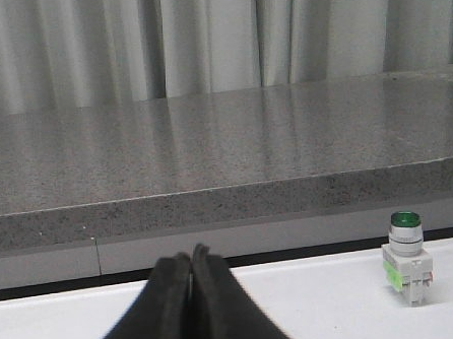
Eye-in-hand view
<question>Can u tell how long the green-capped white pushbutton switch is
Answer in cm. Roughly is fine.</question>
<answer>9 cm</answer>
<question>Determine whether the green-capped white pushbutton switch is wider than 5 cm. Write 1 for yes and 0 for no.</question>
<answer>0</answer>
